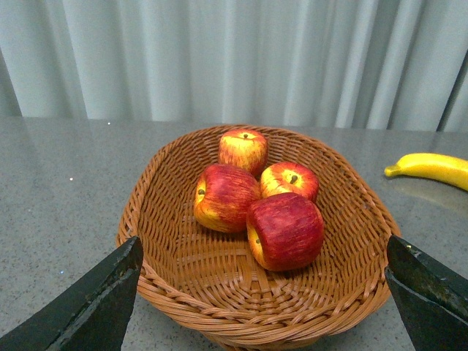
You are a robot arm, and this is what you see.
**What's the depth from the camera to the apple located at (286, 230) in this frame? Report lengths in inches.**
9.2 inches

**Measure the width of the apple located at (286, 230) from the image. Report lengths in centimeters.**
6.9 centimeters

